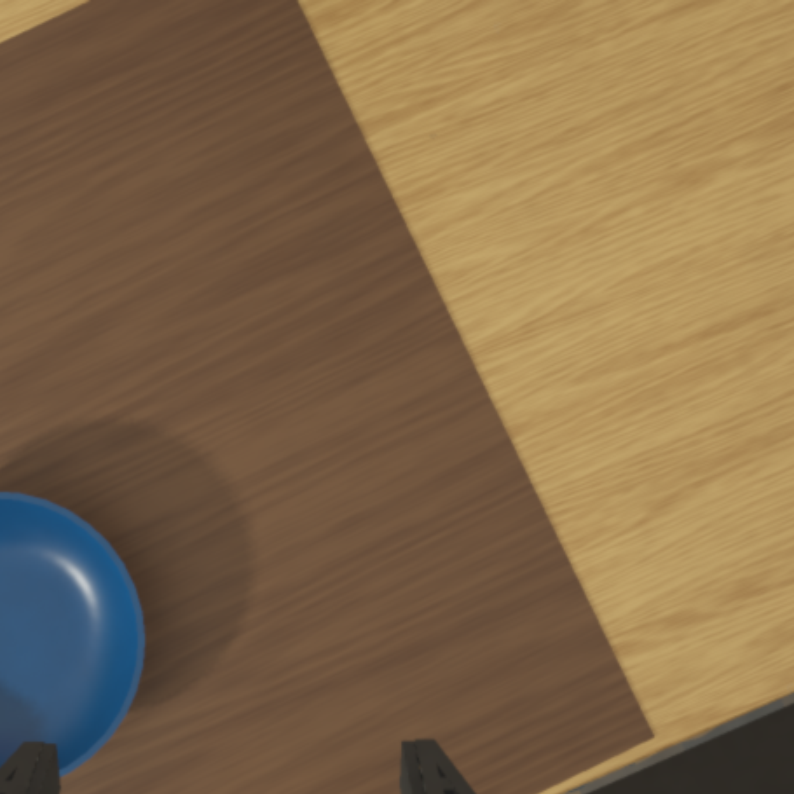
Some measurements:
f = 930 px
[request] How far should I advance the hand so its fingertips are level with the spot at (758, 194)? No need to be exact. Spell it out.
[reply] three hundred five millimetres
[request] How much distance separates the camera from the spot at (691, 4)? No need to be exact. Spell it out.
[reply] four hundred fifty millimetres
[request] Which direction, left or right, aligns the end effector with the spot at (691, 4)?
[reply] right
